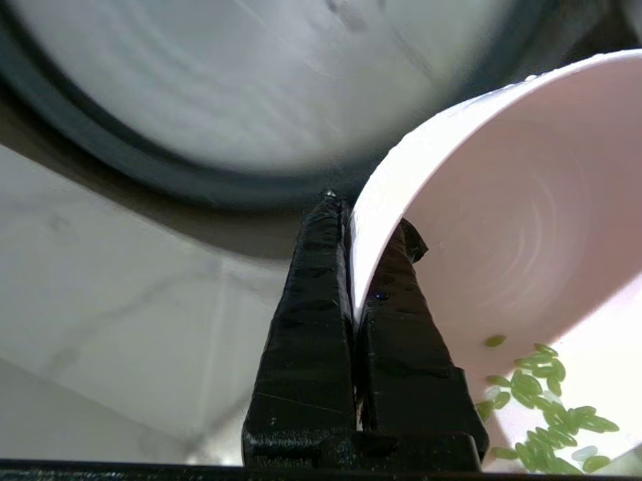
**Question:** nearer the camera? the spot at pixel (x=587, y=394) or the spot at pixel (x=47, y=331)
**Answer:** The spot at pixel (x=587, y=394)

**Question:** Is the spot at pixel (x=15, y=387) less than 79 centimetres away from where the picture was taken? Return a boolean.
**Answer:** True

**Question:** Tell me the distance from the viewpoint to the spot at pixel (x=13, y=394). I need it in centimeters.
**Answer:** 45.5 centimetres

**Question:** Say the depth of the spot at pixel (x=79, y=422). I need it in centimeters.
**Answer:** 49.3 centimetres

**Question:** Which is closer to the camera if you compare the spot at pixel (x=29, y=262) and the spot at pixel (x=154, y=410)?
**Answer:** The spot at pixel (x=29, y=262)

**Question:** If I drew a straight line from the spot at pixel (x=29, y=262) to the spot at pixel (x=79, y=422), how long would it be? I need it in centimeters.
**Answer:** 19.9 centimetres

